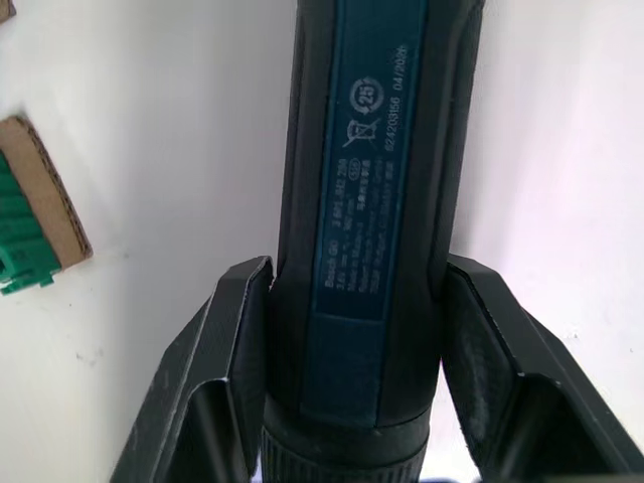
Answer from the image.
Input: Estimate depth: the surface at (27, 204).
Output: Approx. 12 cm
Input: Find the distance between the surface at (8, 174) and the camera.
Output: Approx. 12 cm
Input: Please report the distance between the lens and the surface at (350, 308).
Output: Approx. 7 cm
Input: How much distance separates the camera from the surface at (6, 159)?
Output: Approx. 12 cm
Input: Work out how far the surface at (46, 298) is from the camera's viewpoint.
Output: Approx. 13 cm
Input: So how far away from us is the surface at (600, 84) in this picture?
Output: Approx. 10 cm
Input: How far are the surface at (350, 308) and the surface at (8, 174) from each other?
Output: Approx. 12 cm
